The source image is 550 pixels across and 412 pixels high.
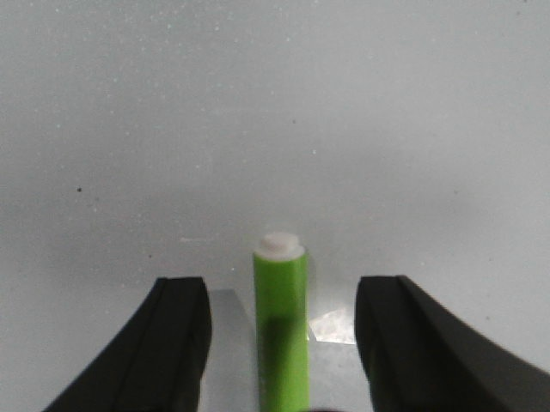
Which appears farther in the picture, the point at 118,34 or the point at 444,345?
the point at 118,34

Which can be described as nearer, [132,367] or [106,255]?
[132,367]

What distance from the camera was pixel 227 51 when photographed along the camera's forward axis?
5.03 inches

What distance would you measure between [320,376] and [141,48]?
0.119 m

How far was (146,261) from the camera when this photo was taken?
137 millimetres

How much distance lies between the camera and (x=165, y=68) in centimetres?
12.8

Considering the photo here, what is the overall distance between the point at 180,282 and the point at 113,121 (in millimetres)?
56

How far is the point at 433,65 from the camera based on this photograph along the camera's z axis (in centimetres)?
12.8

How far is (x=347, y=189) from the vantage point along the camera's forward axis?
13.4cm

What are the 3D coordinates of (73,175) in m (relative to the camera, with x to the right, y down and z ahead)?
(-0.062, -0.006, 0.133)

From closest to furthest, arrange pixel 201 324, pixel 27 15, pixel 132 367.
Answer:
pixel 132 367 → pixel 201 324 → pixel 27 15

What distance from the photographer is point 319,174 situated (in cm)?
13.3

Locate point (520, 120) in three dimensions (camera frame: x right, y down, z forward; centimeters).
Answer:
(7.6, -2.3, 13.1)

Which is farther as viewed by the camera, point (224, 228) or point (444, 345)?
point (224, 228)

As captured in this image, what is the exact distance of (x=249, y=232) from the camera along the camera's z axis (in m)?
0.135

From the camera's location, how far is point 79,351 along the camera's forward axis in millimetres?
141

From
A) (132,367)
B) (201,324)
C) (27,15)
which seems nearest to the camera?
(132,367)

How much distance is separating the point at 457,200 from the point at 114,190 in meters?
0.108

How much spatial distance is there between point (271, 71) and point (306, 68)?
0.011m

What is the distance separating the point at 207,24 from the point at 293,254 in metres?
0.074

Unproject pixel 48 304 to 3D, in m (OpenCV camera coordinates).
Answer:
(-0.073, 0.035, 0.139)

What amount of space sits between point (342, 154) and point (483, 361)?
73mm

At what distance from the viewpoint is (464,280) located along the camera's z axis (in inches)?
5.42
